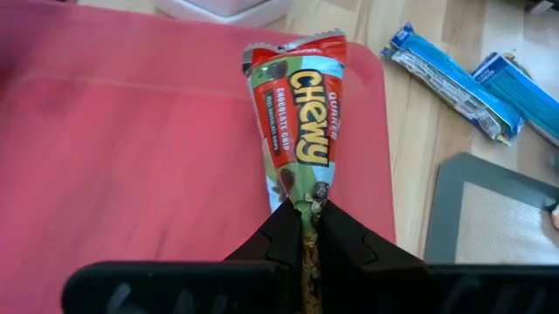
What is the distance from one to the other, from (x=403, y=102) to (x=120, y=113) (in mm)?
230

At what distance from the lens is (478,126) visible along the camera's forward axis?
24.7 centimetres

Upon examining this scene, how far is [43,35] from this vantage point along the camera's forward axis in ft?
0.58

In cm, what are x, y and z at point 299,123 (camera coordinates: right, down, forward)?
(0.6, -1.2, 9.3)

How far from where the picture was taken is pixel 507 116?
0.772ft

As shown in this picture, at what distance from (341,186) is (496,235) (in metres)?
0.14

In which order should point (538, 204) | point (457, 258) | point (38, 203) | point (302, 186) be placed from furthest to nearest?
point (538, 204) → point (457, 258) → point (38, 203) → point (302, 186)

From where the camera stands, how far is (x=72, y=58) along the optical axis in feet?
0.65

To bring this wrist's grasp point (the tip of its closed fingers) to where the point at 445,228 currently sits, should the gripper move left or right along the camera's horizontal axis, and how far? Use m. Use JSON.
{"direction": "right", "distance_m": 0.117}

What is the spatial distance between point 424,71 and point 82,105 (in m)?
0.27

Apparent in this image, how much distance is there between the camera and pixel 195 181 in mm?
202

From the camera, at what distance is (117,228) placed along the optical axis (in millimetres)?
186

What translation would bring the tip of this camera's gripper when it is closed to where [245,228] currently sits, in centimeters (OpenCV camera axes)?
(-3.5, 2.9, 8.8)

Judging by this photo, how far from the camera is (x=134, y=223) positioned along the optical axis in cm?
18.8

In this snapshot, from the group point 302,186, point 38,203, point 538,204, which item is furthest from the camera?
point 538,204

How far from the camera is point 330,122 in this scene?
9.4 centimetres

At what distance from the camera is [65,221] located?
182mm

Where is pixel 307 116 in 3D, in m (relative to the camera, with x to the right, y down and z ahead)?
(0.009, -0.014, 0.093)

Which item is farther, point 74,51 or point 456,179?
point 456,179

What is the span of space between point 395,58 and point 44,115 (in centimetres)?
27.8

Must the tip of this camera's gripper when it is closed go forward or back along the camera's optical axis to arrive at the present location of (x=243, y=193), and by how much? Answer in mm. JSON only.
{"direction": "forward", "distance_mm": 95}

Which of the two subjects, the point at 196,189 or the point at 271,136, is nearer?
the point at 271,136

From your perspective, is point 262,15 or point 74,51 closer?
point 74,51

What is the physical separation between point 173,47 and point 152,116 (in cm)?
5.6

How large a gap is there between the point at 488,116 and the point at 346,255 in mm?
244

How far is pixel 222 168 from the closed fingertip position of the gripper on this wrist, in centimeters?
11.2

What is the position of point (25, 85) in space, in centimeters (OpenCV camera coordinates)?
(-18.6, -5.4, 20.4)
